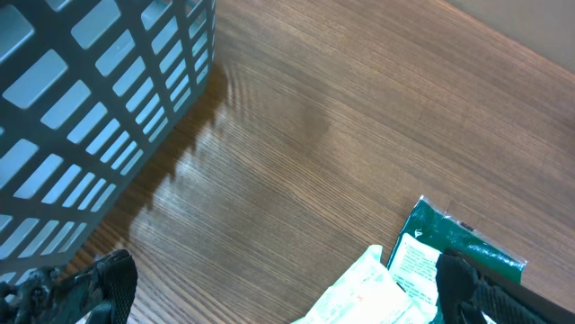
Q1. Relative to the camera, is point x=486, y=80 farther off than the pale green packet at x=377, y=288?
A1. Yes

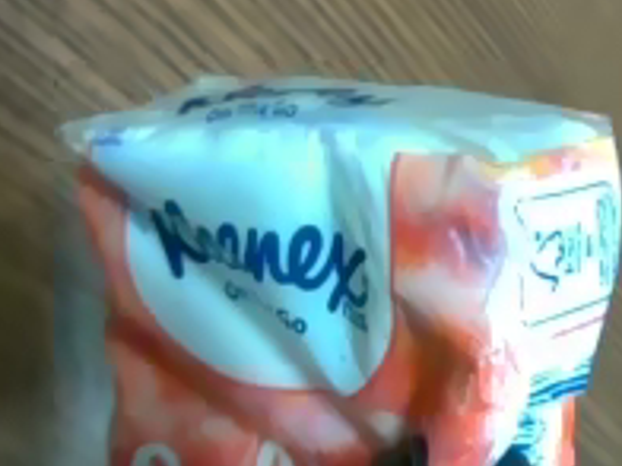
Q2. Relative to the camera, is point x=582, y=305 farther off than point x=420, y=61?
A2. No

